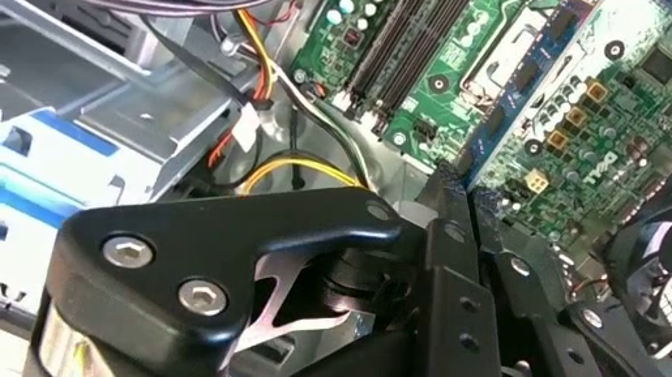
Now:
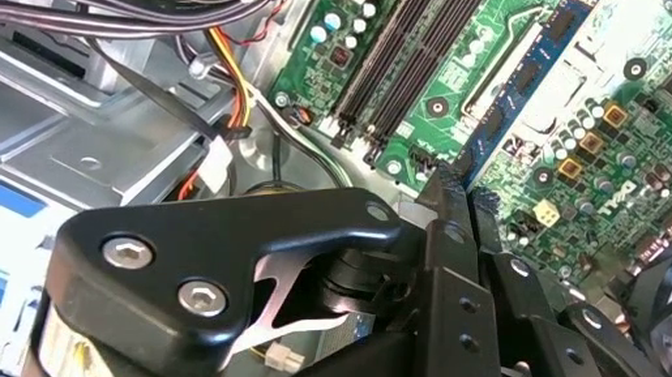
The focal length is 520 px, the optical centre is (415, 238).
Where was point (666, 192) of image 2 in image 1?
[643, 161]
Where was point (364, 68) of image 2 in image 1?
[374, 47]
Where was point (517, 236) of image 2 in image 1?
[510, 202]
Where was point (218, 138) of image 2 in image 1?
[249, 105]
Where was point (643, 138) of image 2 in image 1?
[623, 113]
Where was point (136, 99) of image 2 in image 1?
[179, 70]
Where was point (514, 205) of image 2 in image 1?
[507, 174]
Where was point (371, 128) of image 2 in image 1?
[379, 102]
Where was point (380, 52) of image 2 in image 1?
[388, 33]
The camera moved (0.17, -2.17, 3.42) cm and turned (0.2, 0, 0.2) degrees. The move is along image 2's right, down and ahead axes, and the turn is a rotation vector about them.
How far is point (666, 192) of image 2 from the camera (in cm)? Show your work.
Match in image 1: (643, 161)
Lens distortion: small
With the camera's turn undone = (643, 161) rotated by (-0.2, 0, -0.2) degrees = (643, 162)
Parallax in y = 162 − 192 = -30 px
Pixels from centre = 162 − 238 = -76 px
Depth = (focal length × move down − pixels from centre × move ahead) ÷ parallax = (520 × (-2.17) − (-76) × 3.42) ÷ (-30) = (-1128.4 − (-259.92)) ÷ (-30) = -868.48 ÷ (-30) = 28.9 cm
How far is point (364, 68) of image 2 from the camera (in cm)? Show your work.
Match in image 1: (374, 47)
Lens distortion: small
With the camera's turn undone = (374, 47) rotated by (-0.2, 0, -0.2) degrees = (373, 49)
Parallax in y = 49 − 68 = -19 px
Pixels from centre = 49 − 238 = -189 px
Depth = (focal length × move down − pixels from centre × move ahead) ÷ parallax = (520 × (-2.17) − (-189) × 3.42) ÷ (-19) = (-1128.4 − (-646.38)) ÷ (-19) = -482.02 ÷ (-19) = 25.4 cm
